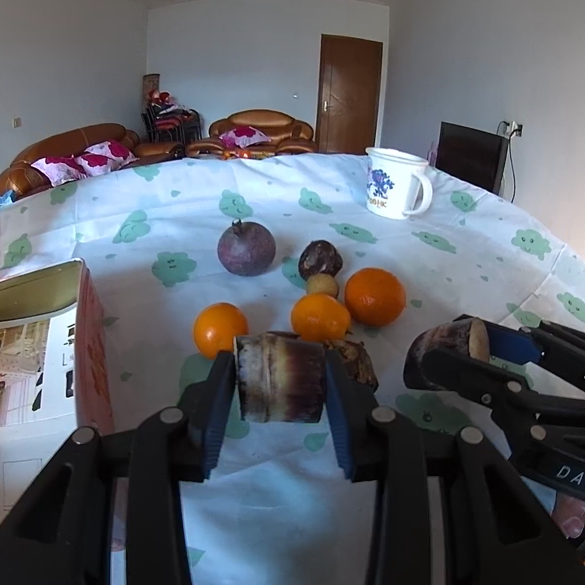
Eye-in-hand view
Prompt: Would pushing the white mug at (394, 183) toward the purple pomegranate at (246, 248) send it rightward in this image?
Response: no

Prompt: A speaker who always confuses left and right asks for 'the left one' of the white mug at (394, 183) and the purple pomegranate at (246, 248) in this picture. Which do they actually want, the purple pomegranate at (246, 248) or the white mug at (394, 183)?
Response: the white mug

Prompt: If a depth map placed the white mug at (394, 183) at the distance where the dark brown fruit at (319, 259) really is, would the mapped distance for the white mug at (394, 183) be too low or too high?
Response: too low

